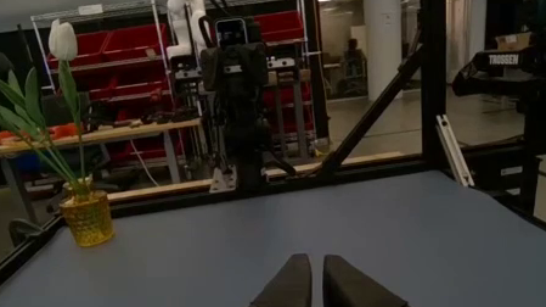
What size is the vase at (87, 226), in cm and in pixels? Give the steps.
True size ≈ 8.1 cm
Edges: (82, 194), (91, 244)
Size in the image = sqrt((91 - 82)^2 + (244 - 194)^2) = 51 px
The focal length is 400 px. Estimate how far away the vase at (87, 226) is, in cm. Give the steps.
Depth = focal length * true size / size in the image = 400 * 8.1 / 51 = 63.5 cm
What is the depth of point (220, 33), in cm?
59.0
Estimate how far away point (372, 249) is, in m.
0.503
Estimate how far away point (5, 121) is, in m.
0.531
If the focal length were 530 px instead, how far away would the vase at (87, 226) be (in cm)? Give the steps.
Depth = focal length * true size / size in the image = 530 * 8.1 / 51 = 84.2 cm
